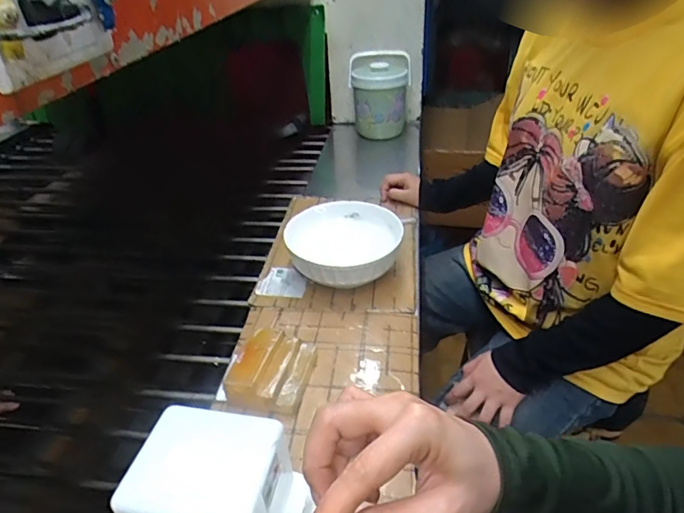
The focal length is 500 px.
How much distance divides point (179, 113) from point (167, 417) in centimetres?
113.2

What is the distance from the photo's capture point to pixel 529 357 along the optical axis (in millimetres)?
681

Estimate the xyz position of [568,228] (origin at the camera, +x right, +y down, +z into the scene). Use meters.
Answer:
(0.294, -0.037, 0.645)

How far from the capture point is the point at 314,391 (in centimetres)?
58.2

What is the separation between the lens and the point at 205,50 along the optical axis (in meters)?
1.185

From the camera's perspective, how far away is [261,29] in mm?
1258

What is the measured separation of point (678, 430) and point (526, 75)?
1.324 meters

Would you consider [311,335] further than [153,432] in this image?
Yes

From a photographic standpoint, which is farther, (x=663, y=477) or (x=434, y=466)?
(x=663, y=477)

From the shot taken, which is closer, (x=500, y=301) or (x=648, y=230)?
(x=648, y=230)

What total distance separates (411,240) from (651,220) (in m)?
0.383

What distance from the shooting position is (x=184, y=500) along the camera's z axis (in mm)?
366

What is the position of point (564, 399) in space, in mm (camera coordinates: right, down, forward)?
(319, 204, 713)

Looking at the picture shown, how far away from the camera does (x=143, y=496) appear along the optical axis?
1.204 ft

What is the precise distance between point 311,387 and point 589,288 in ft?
1.280

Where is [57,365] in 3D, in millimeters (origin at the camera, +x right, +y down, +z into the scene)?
(-605, 231, 1056)

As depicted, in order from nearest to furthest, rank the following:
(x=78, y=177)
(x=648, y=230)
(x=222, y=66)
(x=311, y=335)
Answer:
(x=648, y=230) < (x=311, y=335) < (x=222, y=66) < (x=78, y=177)

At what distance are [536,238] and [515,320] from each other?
0.151 metres

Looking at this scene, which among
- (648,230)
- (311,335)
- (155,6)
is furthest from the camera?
(311,335)

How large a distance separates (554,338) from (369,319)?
0.815 ft

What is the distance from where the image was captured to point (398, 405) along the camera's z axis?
269 mm

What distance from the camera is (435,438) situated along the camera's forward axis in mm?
251

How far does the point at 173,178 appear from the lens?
5.284ft
